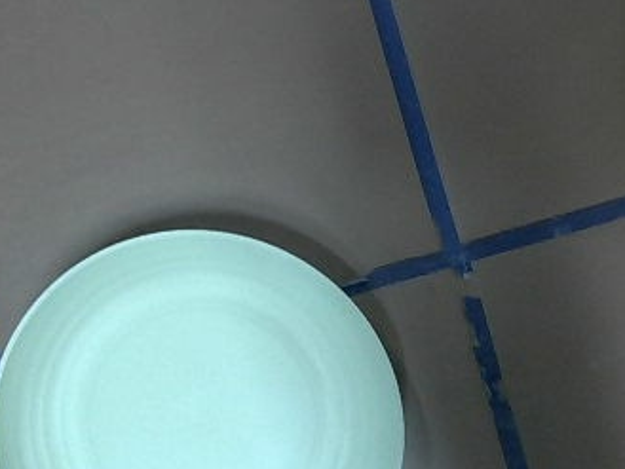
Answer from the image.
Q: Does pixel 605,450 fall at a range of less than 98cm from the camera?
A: yes
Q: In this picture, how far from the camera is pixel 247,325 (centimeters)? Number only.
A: 44
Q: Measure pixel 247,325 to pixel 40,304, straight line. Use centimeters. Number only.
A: 10
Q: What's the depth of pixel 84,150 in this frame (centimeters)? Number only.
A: 44
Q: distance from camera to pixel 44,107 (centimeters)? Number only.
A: 43
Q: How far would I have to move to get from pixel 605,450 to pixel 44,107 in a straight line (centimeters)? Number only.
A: 33
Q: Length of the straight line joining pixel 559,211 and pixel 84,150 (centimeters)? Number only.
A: 24
